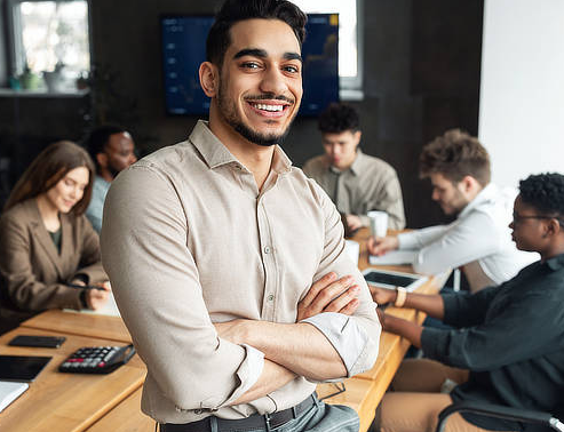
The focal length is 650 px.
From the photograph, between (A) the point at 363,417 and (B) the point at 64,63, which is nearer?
(A) the point at 363,417

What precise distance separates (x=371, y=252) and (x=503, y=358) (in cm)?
107

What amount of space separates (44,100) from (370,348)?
4695 millimetres

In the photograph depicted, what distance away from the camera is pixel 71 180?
2.68m

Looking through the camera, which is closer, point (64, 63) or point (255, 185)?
point (255, 185)

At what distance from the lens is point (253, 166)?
127cm

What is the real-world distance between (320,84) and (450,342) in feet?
10.1

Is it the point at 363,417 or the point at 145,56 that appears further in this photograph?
the point at 145,56

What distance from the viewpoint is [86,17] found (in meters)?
5.39

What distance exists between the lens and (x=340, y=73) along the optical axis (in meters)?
4.96

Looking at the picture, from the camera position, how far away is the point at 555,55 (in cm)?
395

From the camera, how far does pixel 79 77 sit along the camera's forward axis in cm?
530

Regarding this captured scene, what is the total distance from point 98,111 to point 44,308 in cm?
317

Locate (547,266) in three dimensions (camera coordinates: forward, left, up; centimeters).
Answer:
(208, -85, -16)

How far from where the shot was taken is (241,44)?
121 centimetres

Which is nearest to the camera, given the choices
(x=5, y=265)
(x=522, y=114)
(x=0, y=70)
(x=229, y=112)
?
(x=229, y=112)

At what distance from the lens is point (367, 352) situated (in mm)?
1296

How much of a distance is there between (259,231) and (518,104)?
10.9 ft

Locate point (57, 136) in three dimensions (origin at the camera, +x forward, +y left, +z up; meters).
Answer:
(5.39, 1.85, 0.66)

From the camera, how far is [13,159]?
5300 mm

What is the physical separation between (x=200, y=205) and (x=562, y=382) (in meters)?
1.42

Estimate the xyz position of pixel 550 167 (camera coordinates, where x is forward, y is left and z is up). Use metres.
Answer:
(4.02, -1.66, 0.30)

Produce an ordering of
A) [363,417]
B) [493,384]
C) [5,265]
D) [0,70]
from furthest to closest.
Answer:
[0,70]
[5,265]
[493,384]
[363,417]
